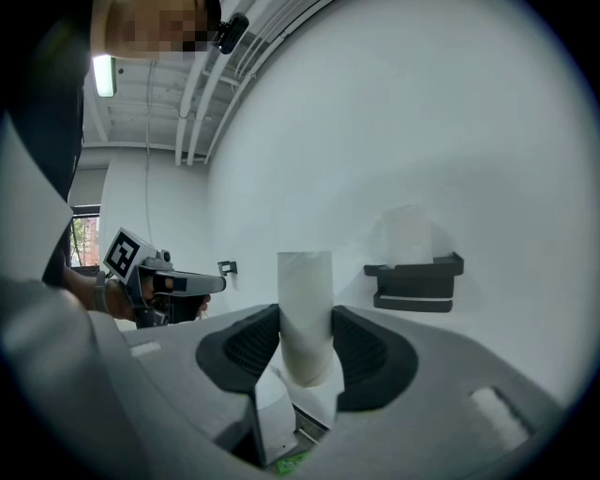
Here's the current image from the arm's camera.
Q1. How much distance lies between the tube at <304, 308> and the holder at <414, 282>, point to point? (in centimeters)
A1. 27.7 centimeters.

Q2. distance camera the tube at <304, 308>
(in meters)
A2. 0.094 meters.

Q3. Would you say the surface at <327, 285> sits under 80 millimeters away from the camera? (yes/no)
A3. No.

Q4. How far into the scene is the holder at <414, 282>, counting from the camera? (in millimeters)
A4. 239 millimeters.

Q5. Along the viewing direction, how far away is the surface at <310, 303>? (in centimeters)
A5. 9.4 centimeters.

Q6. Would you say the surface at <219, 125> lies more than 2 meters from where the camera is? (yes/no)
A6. No.

